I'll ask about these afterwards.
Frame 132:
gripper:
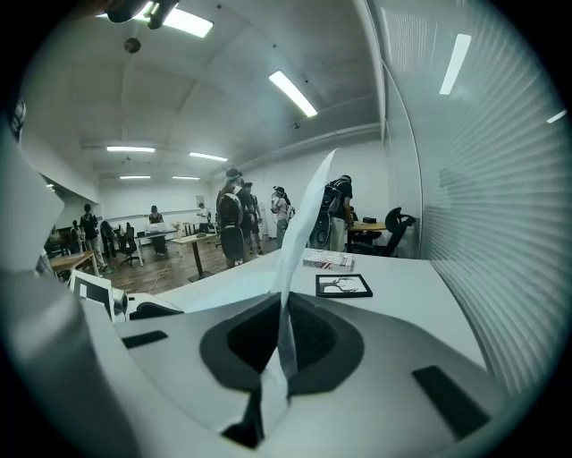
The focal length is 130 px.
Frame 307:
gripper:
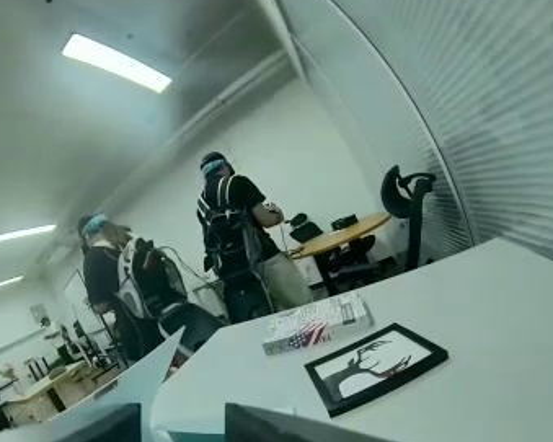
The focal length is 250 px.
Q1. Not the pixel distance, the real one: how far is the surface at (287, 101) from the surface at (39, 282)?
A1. 6.85 metres

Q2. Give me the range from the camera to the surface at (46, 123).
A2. 2.26 metres

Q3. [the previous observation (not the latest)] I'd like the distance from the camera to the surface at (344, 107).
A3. 2.35 metres

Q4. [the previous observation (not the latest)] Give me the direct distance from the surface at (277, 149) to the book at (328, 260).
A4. 3.73 metres

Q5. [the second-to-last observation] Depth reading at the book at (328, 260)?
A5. 0.67 metres

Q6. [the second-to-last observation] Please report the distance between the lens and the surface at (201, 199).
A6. 5.81 metres

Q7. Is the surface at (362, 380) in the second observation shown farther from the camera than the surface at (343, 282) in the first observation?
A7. No

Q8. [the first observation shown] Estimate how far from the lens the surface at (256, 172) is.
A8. 4.86 metres

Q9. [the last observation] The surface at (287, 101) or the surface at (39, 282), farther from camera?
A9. The surface at (39, 282)

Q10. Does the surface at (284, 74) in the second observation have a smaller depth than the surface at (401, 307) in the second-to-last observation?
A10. No

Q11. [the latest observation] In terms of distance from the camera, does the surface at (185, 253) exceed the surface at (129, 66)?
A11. Yes

